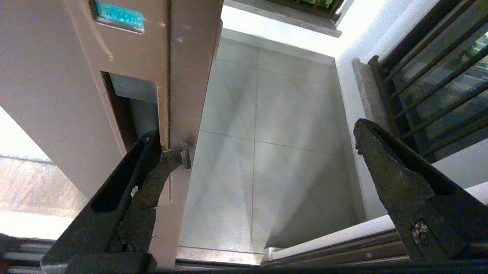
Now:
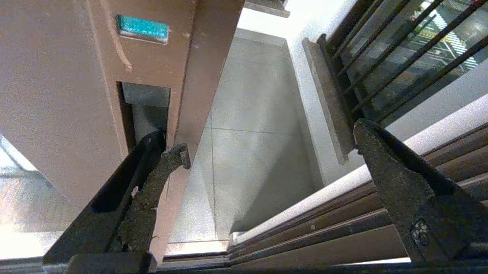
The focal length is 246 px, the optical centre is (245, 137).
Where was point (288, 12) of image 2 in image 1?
[339, 32]
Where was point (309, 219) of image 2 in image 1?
[363, 246]
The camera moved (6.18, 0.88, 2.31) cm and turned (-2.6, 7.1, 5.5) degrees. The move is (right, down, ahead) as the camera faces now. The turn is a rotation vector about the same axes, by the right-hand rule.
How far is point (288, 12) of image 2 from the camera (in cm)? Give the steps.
Same point in image 1: (339, 32)
Lens distortion: small
Without the rotation = (339, 32) rotated by (2.6, -7.1, -5.5) degrees = (296, 16)
Shift in x = 296 - 288 = 8 px, too small to triangulate
Depth by eye ~ 153.6 cm
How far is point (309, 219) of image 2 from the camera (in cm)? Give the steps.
Same point in image 1: (363, 246)
Lens distortion: small
Without the rotation = (363, 246) rotated by (2.6, -7.1, -5.5) degrees = (334, 218)
Shift in x = 334 - 309 = 25 px
Pixels from centre = 334 - 245 = 89 px
Depth = (focal length * move right - pixels from centre * move ahead) / shift = (246 * 6.18 - 89 * 2.31) / 25 = (1520.28 - 205.59) / 25 = 1314.69 / 25 = 52.6 cm
